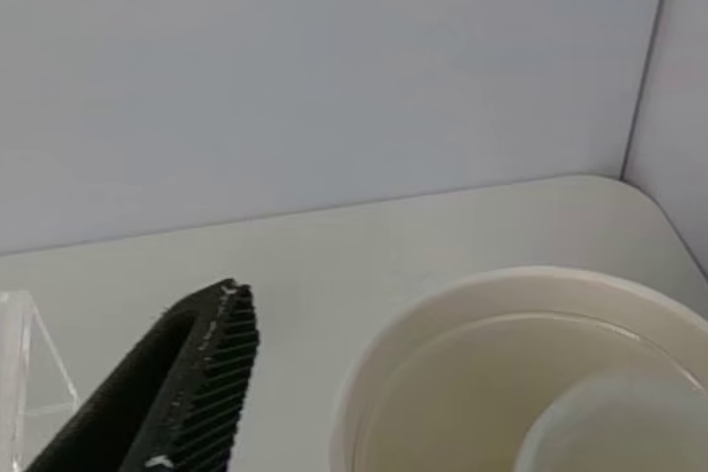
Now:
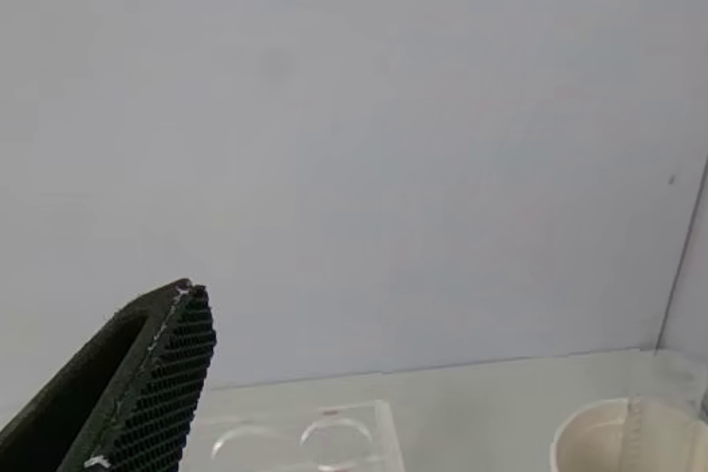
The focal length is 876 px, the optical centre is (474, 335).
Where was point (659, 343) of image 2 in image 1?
[622, 173]
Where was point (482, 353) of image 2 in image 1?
[326, 197]
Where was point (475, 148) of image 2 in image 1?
out of view
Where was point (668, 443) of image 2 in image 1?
[618, 367]
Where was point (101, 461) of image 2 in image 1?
on the gripper
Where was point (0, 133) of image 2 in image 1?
out of view
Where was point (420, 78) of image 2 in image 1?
out of view
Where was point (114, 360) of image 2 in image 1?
on the gripper
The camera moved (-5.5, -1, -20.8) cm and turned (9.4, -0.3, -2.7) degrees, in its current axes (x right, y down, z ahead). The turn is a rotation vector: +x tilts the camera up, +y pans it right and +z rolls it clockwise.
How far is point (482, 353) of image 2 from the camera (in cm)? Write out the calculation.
In image 1: (326, 197)
Lens distortion: small
Corrected for the turn = (326, 197) rotated by (-9.4, 0.3, 2.7) degrees = (336, 335)
Parallax in x = 336 - 482 = -146 px
Pixels from centre = 336 - 474 = -138 px
Depth = (focal length × move right - pixels from centre × move ahead) / parallax = (876 × (-5.5) - (-138) × (-20.8)) / (-146) = (-4818 - 2870.4) / (-146) = -7688.4 / (-146) = 52.7 cm
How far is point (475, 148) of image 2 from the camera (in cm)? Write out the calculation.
In image 1: out of view, so can't triangulate
Estimated depth ≈ 43.8 cm
